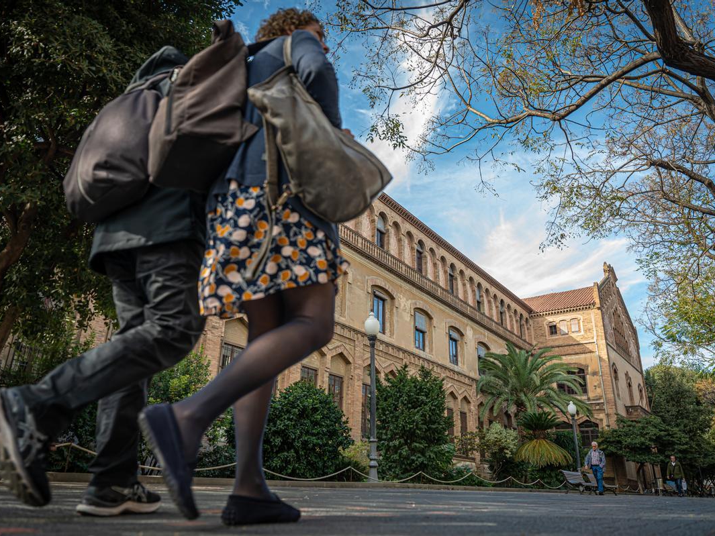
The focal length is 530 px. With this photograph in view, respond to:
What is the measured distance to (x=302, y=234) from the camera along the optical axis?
1807mm

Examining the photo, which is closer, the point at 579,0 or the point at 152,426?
the point at 152,426

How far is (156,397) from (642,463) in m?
29.0

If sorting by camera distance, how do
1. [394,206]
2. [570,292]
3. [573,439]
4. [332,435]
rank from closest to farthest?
1. [332,435]
2. [394,206]
3. [573,439]
4. [570,292]

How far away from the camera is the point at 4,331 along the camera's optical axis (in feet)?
27.2

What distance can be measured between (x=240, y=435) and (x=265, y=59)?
1.40m

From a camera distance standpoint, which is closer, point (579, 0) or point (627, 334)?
point (579, 0)

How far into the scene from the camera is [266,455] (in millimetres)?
10549

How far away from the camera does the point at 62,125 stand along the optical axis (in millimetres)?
7586

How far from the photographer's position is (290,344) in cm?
172

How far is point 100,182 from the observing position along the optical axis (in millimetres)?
1890

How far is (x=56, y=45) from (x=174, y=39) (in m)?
2.08

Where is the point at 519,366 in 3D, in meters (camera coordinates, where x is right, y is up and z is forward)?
(8.04, -4.91, 26.57)

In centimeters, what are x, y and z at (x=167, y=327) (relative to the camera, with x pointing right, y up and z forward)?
(-66, -20, 183)

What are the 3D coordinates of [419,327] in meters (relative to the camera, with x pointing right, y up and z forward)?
(2.99, -2.87, 25.60)

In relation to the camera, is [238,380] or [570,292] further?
[570,292]

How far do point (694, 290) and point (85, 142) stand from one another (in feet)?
57.6

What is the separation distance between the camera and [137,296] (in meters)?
2.07

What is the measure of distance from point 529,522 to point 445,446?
1298cm

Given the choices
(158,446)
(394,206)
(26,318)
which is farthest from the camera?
(394,206)

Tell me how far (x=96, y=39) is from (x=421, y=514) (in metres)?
7.01

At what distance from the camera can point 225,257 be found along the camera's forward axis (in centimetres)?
179

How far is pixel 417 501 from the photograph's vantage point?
4225 mm
